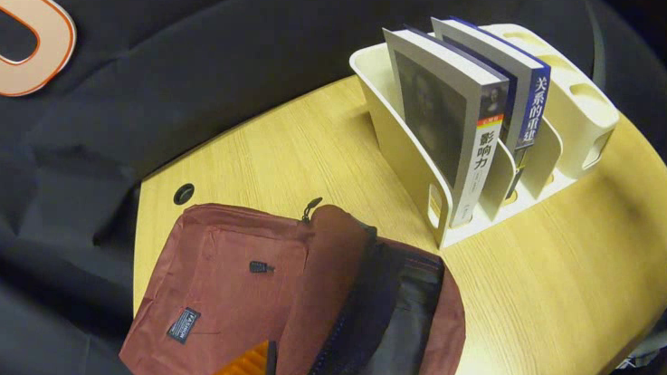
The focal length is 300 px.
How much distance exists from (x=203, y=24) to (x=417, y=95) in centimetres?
32.4

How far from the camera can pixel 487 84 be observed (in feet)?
0.594

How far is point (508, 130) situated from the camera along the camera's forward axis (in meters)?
0.281

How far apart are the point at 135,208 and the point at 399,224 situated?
59.5 centimetres

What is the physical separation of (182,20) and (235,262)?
0.408m

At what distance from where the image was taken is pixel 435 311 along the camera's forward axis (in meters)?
0.251

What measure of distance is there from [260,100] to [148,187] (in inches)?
13.71

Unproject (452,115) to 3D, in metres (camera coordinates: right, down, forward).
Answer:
(0.114, -0.079, 0.252)

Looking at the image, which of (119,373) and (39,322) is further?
(119,373)

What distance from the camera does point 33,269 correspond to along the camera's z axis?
359 mm

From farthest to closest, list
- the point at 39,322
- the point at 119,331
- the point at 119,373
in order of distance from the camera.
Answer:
the point at 119,331
the point at 119,373
the point at 39,322

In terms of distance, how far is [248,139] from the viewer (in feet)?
1.892

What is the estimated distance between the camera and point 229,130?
607 mm

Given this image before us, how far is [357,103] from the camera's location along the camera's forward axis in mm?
553

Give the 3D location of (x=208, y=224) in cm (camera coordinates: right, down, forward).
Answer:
(-16.9, 5.4, 36.3)

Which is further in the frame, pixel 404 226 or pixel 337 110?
pixel 337 110

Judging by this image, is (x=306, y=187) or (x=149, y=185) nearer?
(x=306, y=187)

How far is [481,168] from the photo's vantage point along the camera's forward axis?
0.882 feet

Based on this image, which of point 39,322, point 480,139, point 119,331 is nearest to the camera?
point 480,139

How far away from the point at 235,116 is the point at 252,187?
18.2 centimetres

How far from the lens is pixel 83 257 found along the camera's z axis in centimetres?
46.4

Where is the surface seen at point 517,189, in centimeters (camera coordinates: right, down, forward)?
(27.8, -0.9, 37.3)

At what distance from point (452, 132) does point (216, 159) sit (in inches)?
18.43
